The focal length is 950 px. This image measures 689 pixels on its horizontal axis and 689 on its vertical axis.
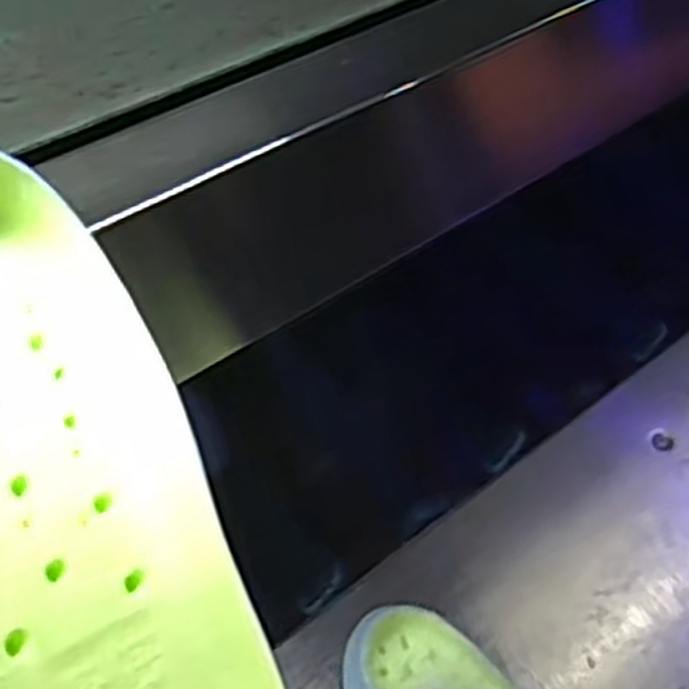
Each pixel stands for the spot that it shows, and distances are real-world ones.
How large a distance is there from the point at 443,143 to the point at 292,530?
0.338m

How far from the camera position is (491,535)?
734 millimetres

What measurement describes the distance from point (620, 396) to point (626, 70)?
29.2 cm

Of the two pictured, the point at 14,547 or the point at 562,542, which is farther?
the point at 562,542

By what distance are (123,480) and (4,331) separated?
5.2 cm

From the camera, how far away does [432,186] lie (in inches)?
31.55

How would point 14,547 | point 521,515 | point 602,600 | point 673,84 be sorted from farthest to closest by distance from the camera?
point 673,84, point 521,515, point 602,600, point 14,547

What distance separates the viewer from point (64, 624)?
256 mm

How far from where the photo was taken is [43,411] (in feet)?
0.883

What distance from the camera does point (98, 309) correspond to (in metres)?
0.275

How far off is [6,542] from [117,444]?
37 millimetres

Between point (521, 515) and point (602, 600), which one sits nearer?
point (602, 600)

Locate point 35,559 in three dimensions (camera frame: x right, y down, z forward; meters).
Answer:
(-0.077, 0.054, 0.255)

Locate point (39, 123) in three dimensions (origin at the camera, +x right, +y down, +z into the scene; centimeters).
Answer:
(-11.2, -8.2, 35.9)

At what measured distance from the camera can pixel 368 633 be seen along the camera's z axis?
2.046 ft

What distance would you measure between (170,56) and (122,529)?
0.202 m

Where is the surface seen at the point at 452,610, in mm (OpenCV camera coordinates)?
(79, 189, 692)

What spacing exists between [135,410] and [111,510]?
1.08 inches

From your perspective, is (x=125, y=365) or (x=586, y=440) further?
(x=586, y=440)

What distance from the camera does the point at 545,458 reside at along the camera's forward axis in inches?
30.13

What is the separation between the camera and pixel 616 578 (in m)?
0.680

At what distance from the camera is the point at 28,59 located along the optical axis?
1.263 ft

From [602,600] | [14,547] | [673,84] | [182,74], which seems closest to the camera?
[14,547]
